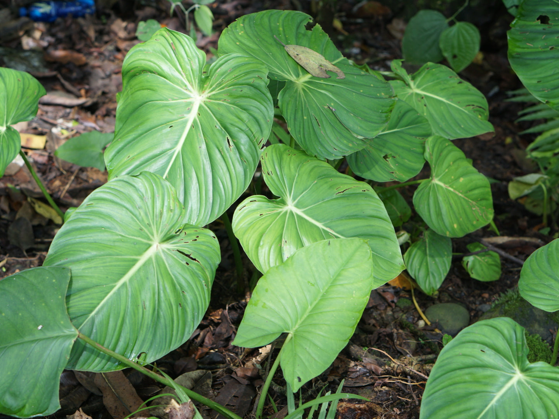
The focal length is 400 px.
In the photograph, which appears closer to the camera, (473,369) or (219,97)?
(473,369)

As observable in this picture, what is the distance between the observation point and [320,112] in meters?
1.52

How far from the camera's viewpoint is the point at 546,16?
1698 millimetres

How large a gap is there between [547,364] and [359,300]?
0.55 meters

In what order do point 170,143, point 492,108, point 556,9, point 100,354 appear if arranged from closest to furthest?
1. point 100,354
2. point 170,143
3. point 556,9
4. point 492,108

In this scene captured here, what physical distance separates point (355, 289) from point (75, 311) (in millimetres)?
787

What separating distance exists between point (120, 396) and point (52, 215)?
3.87ft

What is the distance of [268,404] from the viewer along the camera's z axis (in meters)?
1.42

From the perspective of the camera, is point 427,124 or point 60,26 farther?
point 60,26

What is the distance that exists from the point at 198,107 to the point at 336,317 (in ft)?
2.82

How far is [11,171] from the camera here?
2259 millimetres

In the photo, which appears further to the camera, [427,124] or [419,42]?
[419,42]

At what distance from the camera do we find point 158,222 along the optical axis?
1247mm

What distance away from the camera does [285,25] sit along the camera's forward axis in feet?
5.43

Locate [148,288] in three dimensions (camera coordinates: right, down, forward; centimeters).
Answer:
(-39, 23, 117)

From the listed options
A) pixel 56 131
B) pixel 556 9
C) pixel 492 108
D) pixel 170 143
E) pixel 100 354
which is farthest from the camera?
pixel 492 108

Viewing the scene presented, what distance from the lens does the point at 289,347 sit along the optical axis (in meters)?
1.15

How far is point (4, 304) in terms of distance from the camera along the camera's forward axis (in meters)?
1.05

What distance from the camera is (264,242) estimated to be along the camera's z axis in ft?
4.35

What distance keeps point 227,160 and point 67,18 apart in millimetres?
2902

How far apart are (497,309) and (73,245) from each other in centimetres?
175

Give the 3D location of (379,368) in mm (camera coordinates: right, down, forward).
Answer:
(379, 602, 1523)

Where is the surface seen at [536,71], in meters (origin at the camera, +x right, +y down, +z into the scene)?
(1.04, -0.56, 1.65)
